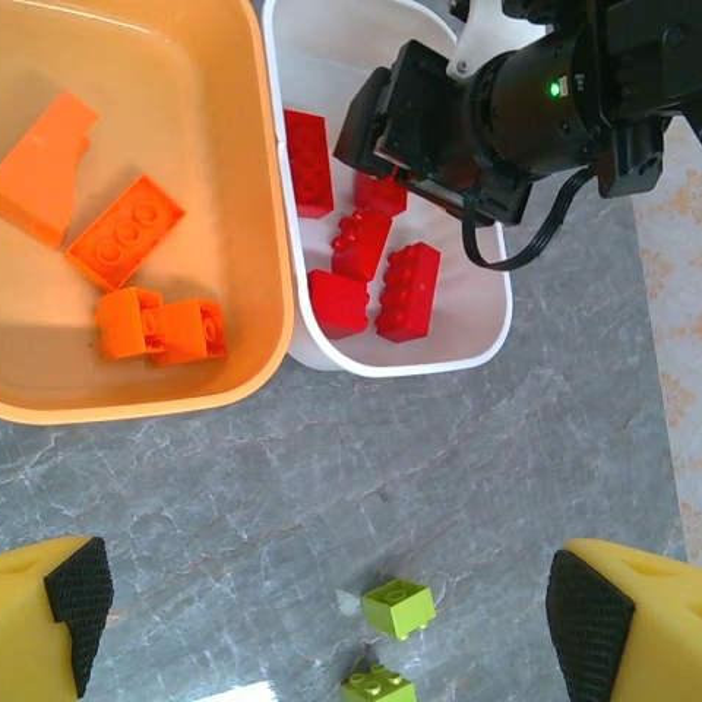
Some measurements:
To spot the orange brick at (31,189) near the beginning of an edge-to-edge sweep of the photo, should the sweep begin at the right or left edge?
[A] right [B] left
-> [B]
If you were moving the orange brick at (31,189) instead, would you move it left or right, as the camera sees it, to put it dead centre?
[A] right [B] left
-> [A]
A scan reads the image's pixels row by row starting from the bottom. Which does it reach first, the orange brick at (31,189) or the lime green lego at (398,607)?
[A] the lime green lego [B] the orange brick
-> [A]
